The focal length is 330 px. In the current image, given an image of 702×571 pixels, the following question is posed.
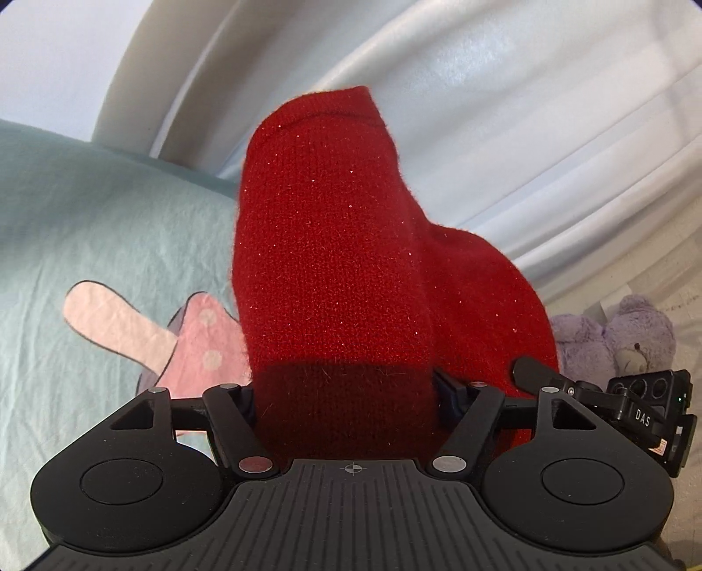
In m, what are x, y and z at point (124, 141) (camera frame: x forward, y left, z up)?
(0.240, 0.223, 0.145)

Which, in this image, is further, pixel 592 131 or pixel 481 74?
pixel 592 131

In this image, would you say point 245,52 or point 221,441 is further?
point 245,52

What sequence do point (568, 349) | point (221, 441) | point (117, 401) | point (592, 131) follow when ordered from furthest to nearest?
point (568, 349), point (592, 131), point (117, 401), point (221, 441)

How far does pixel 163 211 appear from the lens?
0.705ft

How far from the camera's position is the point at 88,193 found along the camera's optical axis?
0.573ft

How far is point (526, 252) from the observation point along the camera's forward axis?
59.7 cm

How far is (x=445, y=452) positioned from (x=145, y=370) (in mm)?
170

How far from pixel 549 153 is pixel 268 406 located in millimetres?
485

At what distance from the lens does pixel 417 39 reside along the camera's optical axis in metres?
0.223

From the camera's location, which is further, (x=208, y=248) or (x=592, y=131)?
(x=592, y=131)

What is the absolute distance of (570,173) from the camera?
418 mm

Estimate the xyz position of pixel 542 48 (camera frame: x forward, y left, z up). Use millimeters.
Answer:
(231, -200, 253)

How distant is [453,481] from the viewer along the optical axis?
0.056 meters

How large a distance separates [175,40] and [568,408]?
1.064 ft

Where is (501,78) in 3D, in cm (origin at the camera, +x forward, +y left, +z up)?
(27.1, -16.0, 22.6)

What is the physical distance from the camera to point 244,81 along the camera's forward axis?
241mm

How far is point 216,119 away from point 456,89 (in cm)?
24.3

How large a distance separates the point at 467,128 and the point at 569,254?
44.0cm

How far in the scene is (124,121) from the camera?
0.223m

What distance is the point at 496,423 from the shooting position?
0.085m

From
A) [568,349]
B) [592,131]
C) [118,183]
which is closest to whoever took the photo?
[118,183]

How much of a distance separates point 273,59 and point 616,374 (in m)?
0.679
